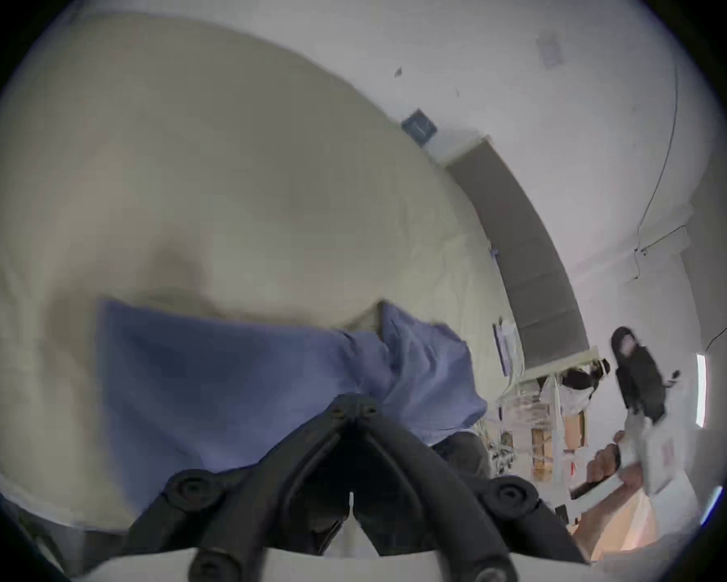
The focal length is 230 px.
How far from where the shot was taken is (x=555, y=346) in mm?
662

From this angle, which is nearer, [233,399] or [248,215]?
[233,399]

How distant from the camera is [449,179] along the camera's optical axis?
101.2cm

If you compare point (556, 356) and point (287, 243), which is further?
point (556, 356)

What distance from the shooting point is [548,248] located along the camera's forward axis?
0.734 meters

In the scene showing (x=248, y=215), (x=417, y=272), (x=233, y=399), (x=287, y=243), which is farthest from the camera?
(x=417, y=272)

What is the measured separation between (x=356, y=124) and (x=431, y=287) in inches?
17.53

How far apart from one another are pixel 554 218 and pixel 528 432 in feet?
8.612

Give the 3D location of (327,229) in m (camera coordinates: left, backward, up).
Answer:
(0.042, -0.262, 0.073)

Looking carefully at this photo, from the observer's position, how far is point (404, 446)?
64 mm

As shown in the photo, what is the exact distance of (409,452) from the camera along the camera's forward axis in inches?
2.40

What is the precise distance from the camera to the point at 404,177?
0.537m

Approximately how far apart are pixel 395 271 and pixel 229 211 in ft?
0.773

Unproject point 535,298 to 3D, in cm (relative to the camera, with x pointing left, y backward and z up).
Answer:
(-67.5, -74.4, -2.3)

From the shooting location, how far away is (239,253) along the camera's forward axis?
0.174 meters

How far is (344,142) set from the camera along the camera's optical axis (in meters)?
0.385

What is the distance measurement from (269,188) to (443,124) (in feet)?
3.899

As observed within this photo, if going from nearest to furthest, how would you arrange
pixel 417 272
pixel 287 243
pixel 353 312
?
pixel 287 243
pixel 353 312
pixel 417 272

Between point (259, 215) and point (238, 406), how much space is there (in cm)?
16.7

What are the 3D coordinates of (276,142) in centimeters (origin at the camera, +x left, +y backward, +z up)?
(11.2, -24.9, 19.5)

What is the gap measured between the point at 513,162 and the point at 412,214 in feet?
4.454

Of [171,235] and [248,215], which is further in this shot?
[248,215]

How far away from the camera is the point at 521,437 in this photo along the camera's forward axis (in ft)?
7.005
